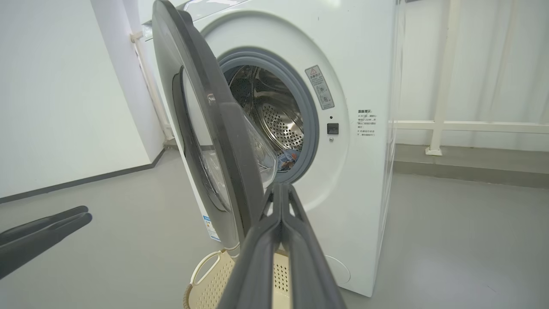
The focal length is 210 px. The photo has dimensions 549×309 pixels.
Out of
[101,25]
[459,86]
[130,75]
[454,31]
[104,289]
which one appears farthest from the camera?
[130,75]

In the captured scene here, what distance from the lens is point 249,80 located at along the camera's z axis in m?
0.713

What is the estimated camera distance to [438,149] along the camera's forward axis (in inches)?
37.07

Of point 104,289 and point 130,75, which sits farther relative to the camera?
point 130,75

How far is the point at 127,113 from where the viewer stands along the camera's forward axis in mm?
1495

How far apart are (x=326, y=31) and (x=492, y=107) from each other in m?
0.966

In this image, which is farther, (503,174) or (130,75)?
(130,75)

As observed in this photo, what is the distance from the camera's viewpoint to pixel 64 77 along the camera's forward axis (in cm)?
129.5

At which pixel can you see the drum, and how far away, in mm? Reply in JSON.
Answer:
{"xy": [279, 122], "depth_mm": 792}

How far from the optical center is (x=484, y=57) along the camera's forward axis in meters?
0.791

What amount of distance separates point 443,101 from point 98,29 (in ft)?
6.510

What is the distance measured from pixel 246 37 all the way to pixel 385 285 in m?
0.673

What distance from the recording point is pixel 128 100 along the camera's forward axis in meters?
1.489

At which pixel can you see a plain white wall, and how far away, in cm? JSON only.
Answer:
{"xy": [64, 107], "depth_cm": 133.8}

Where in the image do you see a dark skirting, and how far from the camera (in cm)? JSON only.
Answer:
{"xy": [86, 180], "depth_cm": 150.0}

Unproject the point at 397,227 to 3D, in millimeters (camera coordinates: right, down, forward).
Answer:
(427, 256, 720)

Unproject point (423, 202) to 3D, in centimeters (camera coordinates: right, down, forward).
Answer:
(59.4, 19.5, 82.7)

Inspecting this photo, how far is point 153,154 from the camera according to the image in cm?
163.3

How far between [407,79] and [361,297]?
0.886 m

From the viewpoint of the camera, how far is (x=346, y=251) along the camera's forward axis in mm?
466
